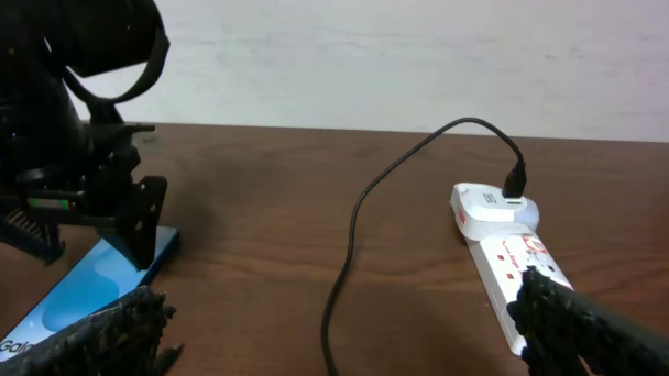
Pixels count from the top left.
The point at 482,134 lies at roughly 62 centimetres from the camera.
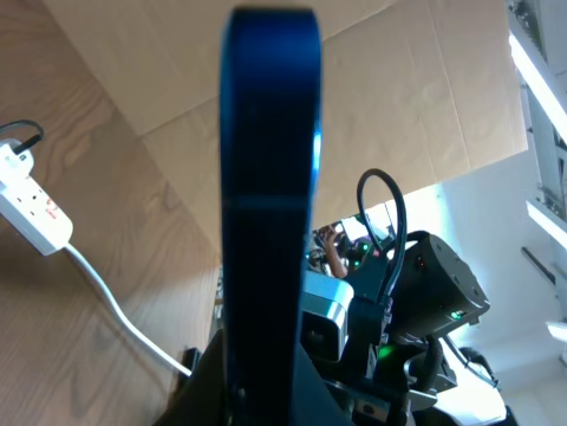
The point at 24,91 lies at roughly 57 centimetres from the camera.
